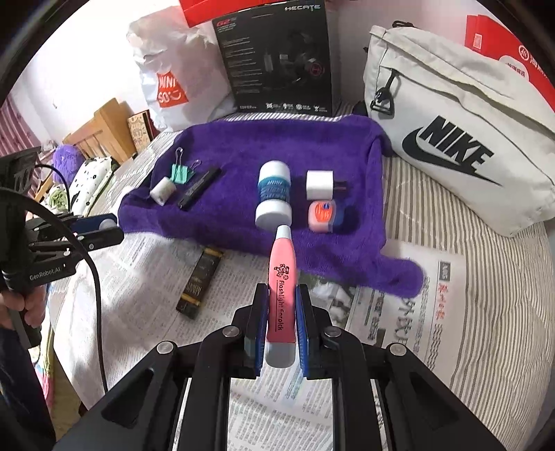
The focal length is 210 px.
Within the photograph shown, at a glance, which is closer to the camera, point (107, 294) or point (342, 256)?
point (342, 256)

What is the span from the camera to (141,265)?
234mm

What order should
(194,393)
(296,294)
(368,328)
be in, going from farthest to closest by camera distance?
(368,328) > (296,294) > (194,393)

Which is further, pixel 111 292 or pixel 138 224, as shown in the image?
pixel 138 224

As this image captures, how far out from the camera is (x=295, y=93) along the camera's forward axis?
1.091 ft

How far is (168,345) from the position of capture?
0.210ft

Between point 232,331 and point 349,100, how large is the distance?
47.8 cm

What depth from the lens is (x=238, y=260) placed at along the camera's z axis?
21.8 cm

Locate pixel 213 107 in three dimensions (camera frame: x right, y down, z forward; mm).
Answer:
(-148, -278, 382)

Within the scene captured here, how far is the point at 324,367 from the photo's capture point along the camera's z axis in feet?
0.214

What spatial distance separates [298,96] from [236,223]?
10.88 inches

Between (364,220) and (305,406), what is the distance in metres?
0.179

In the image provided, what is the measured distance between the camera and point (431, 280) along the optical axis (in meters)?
0.165

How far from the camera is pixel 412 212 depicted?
0.217 meters

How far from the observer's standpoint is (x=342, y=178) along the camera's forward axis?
25.3cm

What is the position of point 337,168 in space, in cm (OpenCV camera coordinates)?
(7.2, -8.8, 26.3)

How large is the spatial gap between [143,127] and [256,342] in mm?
911
